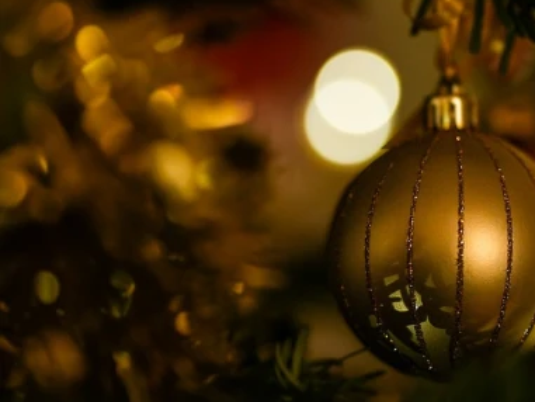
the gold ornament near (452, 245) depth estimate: 0.339 m
